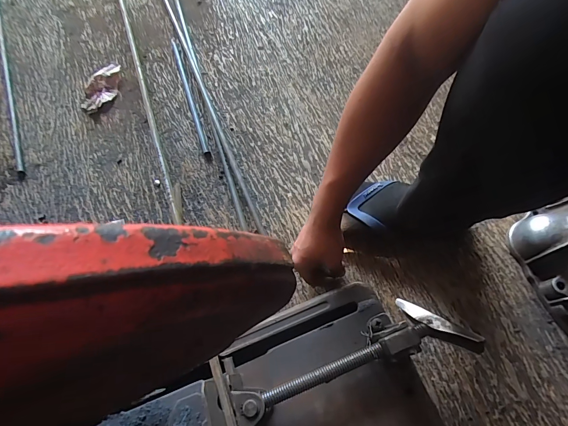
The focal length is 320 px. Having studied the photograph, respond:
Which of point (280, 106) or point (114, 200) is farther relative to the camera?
point (280, 106)

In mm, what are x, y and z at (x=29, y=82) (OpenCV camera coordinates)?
(-580, -297, 735)

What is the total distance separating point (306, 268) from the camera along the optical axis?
0.48 m

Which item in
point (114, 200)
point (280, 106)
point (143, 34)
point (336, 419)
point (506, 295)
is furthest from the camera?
point (143, 34)

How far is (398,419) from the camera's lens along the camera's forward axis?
0.39m

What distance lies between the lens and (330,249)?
17.97 inches

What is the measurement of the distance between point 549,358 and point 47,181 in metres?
0.91

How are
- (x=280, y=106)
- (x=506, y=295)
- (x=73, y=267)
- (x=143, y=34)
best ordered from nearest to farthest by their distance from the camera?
(x=73, y=267)
(x=506, y=295)
(x=280, y=106)
(x=143, y=34)

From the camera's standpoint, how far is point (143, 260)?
0.240 feet

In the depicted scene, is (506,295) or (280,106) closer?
(506,295)

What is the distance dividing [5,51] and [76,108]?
0.928 feet

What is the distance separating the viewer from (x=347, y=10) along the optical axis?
82.6cm

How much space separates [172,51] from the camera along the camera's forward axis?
762mm

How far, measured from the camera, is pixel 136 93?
2.309 ft

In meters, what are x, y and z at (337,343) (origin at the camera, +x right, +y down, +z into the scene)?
(0.071, 0.173, 0.426)

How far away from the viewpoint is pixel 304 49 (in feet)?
2.53

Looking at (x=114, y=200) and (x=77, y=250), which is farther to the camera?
(x=114, y=200)

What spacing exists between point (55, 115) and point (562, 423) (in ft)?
3.40

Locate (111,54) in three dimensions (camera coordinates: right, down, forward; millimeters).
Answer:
(-410, -377, 766)

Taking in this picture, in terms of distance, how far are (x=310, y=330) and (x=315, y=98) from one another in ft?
1.61

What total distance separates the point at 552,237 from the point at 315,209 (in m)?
0.37

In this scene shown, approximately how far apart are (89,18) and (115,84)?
0.883 ft

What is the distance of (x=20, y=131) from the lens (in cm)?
67.7
